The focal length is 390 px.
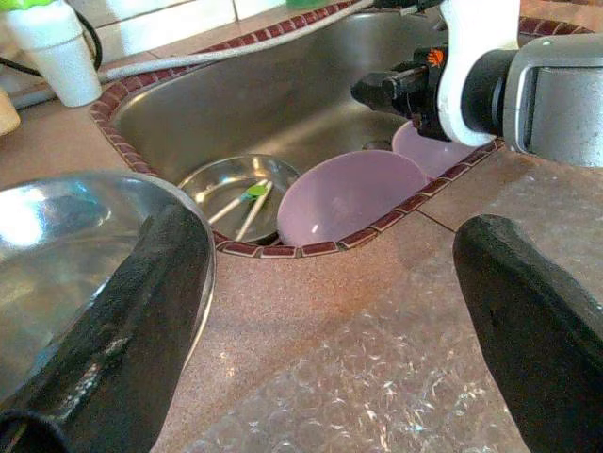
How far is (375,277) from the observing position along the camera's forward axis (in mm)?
181

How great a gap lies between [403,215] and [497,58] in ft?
0.323

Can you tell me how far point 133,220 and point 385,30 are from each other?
1.541ft

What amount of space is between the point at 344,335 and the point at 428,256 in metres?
0.060

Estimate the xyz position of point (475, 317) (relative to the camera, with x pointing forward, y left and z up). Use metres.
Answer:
(0.093, -0.042, -0.022)

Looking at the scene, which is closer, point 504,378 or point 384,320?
point 504,378

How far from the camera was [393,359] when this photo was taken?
151 mm

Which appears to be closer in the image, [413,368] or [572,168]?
[413,368]

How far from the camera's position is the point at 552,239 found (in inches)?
7.29

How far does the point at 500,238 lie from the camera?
0.088 m

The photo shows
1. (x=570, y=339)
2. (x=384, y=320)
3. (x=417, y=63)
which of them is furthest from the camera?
(x=417, y=63)

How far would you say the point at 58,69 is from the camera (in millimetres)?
333

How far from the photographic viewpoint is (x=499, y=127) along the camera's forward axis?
0.207 metres

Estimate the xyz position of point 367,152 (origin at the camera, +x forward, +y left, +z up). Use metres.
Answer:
(0.401, -0.068, 0.079)

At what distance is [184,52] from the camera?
1.458 ft

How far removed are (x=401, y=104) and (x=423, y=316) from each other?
14.4 centimetres

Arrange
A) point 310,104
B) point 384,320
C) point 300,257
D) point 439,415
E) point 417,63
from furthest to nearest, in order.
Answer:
point 310,104 > point 417,63 > point 300,257 > point 384,320 > point 439,415

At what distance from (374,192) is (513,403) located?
32.6 cm

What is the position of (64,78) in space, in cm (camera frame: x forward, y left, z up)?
(34.0, 21.4, 13.4)

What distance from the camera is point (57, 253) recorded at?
0.201m

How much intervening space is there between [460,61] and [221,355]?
7.89 inches

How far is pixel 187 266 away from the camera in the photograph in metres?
0.083

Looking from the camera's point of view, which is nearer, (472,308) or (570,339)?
(570,339)
